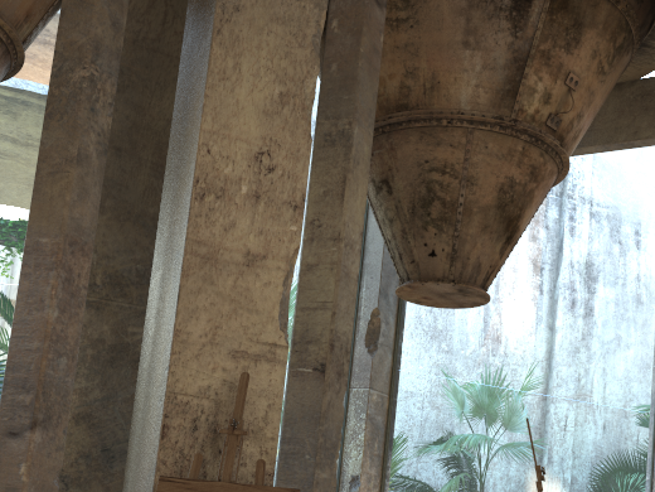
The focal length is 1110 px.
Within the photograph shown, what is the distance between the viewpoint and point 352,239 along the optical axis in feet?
25.7

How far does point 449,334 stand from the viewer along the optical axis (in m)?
53.4

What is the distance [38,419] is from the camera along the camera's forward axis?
676 centimetres

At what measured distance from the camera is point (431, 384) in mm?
52914

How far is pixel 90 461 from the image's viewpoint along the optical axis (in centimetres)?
910

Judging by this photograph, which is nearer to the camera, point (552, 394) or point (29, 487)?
point (29, 487)

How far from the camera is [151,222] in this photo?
9.49 metres

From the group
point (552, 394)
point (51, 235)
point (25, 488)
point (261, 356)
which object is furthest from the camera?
point (552, 394)

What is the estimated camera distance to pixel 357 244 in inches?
311

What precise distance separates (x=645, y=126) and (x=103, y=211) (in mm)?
5361

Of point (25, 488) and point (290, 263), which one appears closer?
point (290, 263)

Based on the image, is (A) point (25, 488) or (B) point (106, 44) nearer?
(A) point (25, 488)

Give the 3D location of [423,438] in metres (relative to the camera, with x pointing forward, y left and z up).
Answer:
(51.15, -4.52, -8.96)

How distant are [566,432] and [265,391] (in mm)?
50640

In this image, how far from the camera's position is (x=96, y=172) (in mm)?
7425

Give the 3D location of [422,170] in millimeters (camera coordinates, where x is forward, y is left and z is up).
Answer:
(9268, -781, 601)

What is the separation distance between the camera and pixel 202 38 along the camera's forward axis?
21.4 ft

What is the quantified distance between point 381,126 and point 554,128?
4.72 ft

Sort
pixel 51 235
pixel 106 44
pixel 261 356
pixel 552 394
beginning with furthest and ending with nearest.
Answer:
pixel 552 394, pixel 106 44, pixel 51 235, pixel 261 356

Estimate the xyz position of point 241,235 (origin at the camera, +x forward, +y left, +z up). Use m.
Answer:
(5.96, 0.46, 0.05)

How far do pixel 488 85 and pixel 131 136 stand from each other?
3.01 metres

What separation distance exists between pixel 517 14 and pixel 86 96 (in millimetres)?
3559

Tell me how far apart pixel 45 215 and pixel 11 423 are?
4.44ft
